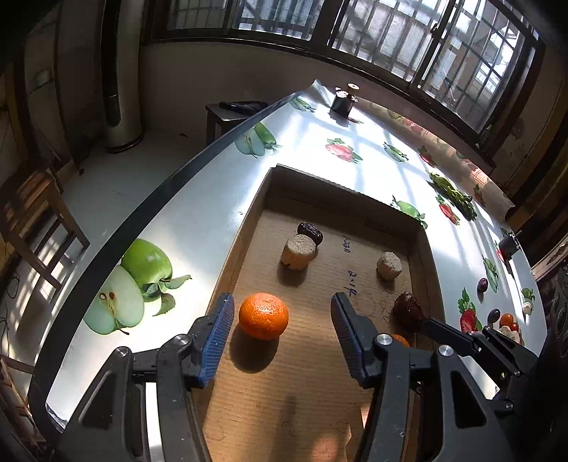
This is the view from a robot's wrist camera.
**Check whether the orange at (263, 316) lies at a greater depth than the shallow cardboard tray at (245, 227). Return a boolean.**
false

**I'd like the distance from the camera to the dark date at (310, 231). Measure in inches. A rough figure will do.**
8

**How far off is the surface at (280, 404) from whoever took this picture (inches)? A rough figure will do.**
5

